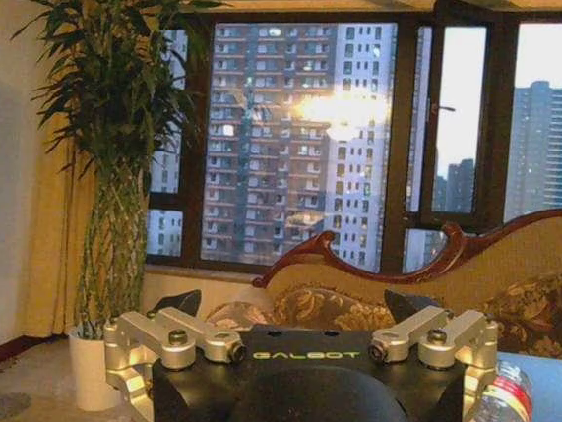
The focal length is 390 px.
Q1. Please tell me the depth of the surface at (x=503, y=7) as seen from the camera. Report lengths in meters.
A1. approximately 2.169m

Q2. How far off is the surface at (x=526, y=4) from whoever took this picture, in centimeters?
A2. approximately 214.8cm

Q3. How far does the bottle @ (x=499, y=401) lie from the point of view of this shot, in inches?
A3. approximately 14.1in

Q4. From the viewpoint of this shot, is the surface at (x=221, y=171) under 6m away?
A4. yes

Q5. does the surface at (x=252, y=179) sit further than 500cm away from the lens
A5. no

